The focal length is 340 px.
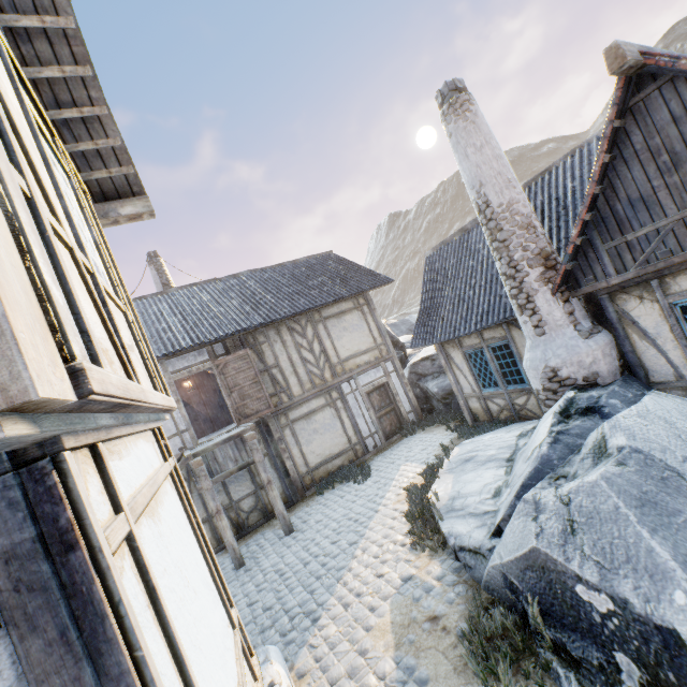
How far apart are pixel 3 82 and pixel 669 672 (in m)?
6.29

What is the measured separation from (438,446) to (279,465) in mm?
5133

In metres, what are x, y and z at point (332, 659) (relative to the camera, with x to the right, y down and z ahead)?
(-0.16, 4.37, 4.75)

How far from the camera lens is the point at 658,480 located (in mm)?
3562

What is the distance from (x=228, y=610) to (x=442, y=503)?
4.63 meters

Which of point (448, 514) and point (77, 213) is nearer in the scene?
point (77, 213)

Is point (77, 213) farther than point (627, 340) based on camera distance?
No

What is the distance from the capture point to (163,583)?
1.96m

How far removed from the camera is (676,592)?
2635mm

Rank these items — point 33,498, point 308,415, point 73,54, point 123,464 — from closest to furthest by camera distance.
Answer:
point 33,498, point 123,464, point 73,54, point 308,415

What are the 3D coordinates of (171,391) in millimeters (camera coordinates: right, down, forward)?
(-5161, 1431, 10289)

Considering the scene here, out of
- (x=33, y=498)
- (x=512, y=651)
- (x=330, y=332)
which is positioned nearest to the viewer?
(x=33, y=498)

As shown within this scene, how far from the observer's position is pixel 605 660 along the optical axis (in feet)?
10.3

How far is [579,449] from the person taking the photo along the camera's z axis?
479cm

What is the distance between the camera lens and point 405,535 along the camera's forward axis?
22.6 feet

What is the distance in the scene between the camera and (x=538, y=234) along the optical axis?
6.73 meters

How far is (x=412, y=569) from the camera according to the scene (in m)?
5.82

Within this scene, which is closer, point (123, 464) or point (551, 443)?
point (123, 464)

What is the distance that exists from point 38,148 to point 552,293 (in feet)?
24.4

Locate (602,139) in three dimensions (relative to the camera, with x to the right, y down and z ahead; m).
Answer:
(3.94, -3.11, 5.23)

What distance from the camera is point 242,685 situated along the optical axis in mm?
2721

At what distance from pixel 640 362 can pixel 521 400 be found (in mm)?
3387

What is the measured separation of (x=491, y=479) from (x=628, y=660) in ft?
12.3
